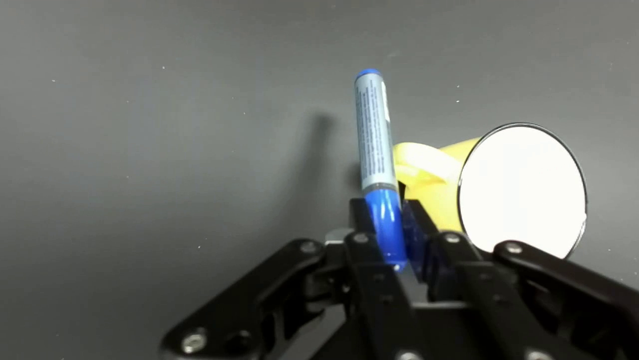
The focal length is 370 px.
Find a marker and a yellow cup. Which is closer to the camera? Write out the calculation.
Marker: pixel (380, 191), depth ≈ 17.6 cm
Yellow cup: pixel (524, 168), depth ≈ 23.9 cm
Compare the depths: 17.6 < 23.9
Answer: marker
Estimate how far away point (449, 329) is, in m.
0.088
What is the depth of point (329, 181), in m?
0.289
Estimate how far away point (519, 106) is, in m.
0.331
